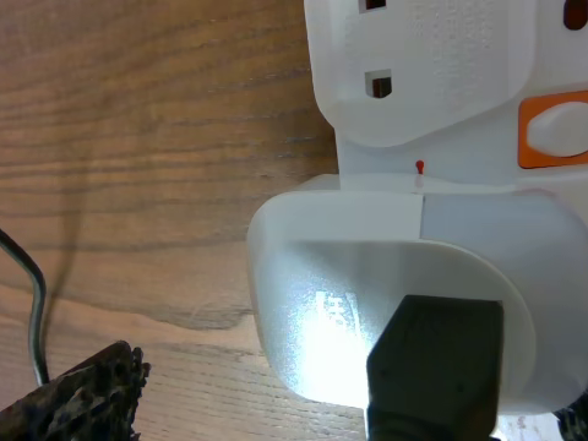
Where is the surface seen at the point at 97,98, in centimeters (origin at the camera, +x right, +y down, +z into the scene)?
(-7.6, -4.8, 16.0)

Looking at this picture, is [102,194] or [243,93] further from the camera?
[102,194]

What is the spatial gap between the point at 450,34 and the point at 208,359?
0.515ft

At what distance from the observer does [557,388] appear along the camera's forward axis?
6.5cm

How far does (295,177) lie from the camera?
0.445ft

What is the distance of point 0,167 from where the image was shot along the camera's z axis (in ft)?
0.636

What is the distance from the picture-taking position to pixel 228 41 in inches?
5.17

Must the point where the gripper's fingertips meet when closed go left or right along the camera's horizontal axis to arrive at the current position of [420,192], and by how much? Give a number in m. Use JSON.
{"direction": "right", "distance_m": 0.017}

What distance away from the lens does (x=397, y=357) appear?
0.171 feet

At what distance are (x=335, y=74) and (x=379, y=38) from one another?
12 millimetres

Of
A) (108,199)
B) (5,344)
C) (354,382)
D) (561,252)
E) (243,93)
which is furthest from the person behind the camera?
(5,344)

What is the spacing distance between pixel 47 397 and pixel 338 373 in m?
0.053

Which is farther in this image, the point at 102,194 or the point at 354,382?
the point at 102,194

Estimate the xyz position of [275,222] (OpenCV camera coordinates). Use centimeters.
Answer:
(-0.4, 0.0, 8.0)

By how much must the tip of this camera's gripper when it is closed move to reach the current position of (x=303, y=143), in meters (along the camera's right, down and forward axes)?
(-0.003, -0.060, 0.037)

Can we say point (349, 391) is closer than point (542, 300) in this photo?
No

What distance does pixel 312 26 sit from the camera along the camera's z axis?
89mm

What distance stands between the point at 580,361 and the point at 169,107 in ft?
0.464

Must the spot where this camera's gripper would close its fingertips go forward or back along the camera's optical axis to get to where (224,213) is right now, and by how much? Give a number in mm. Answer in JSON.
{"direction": "forward", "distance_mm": 57}

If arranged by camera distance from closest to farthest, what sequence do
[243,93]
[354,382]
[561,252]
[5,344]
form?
[561,252]
[354,382]
[243,93]
[5,344]

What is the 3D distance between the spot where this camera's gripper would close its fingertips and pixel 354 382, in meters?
0.015

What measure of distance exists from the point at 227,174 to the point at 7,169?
0.387ft

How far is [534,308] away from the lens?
0.061 metres

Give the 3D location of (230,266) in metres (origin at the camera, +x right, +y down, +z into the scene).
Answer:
(-0.024, 0.018, 0.158)

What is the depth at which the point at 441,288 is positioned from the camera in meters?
0.065

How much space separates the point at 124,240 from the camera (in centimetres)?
17.7

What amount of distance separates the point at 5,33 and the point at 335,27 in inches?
6.04
